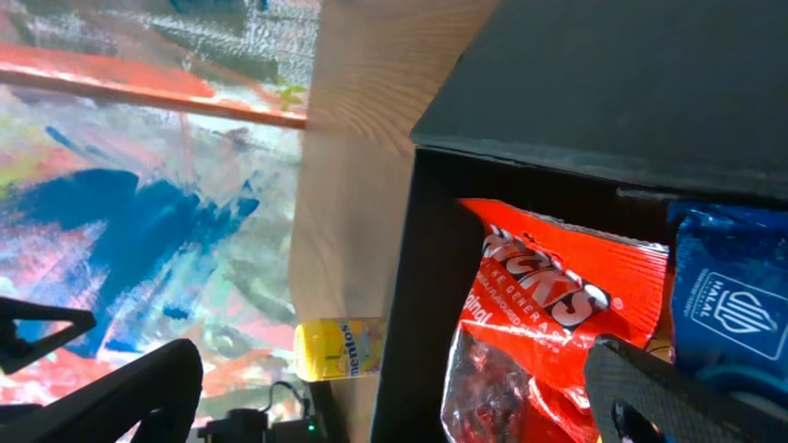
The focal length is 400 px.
Can you confirm the jaws are lined up with the small blue packet to within 40 millimetres? Answer yes or no.
no
How far is the small blue packet from me, looking through this camera? No need to be exact. Don't use digits.
eighty-nine millimetres
